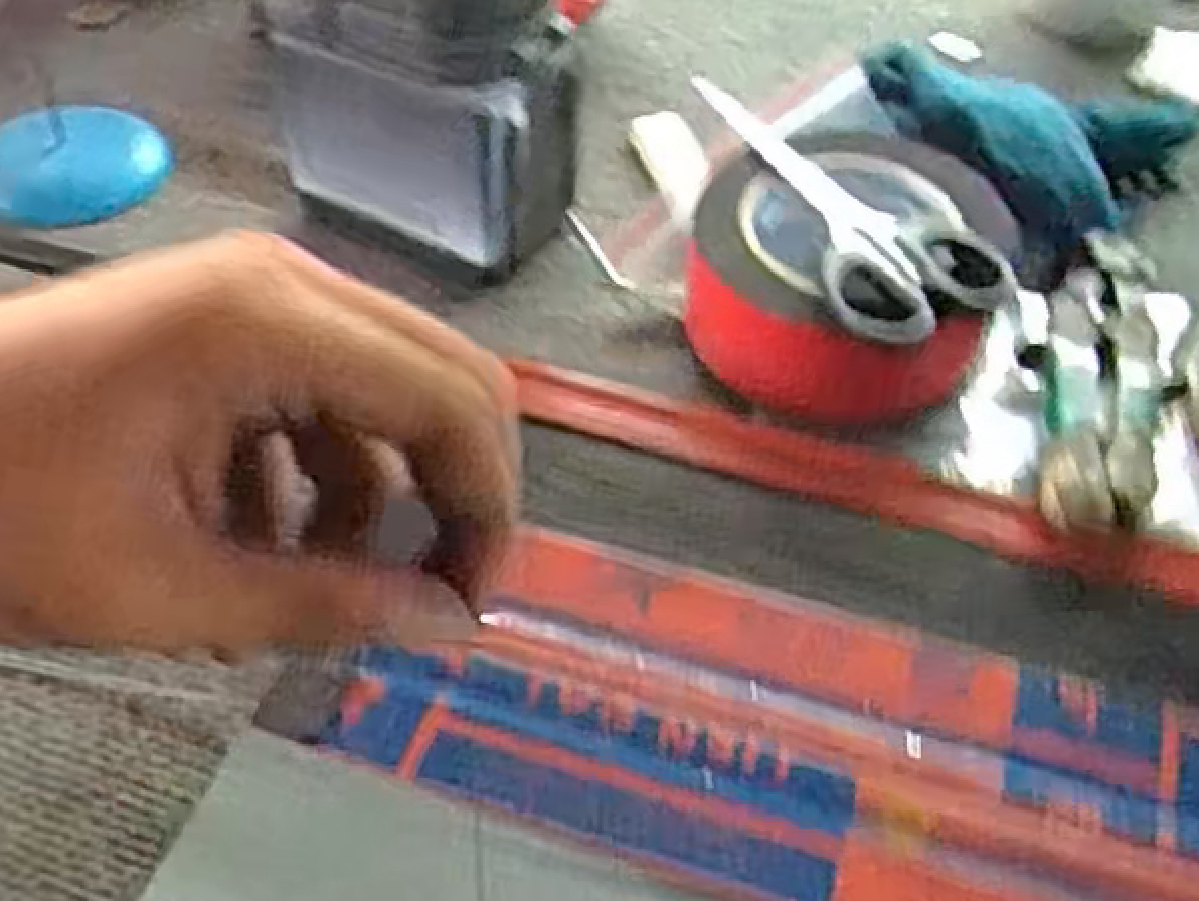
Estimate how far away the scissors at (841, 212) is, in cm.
46.9
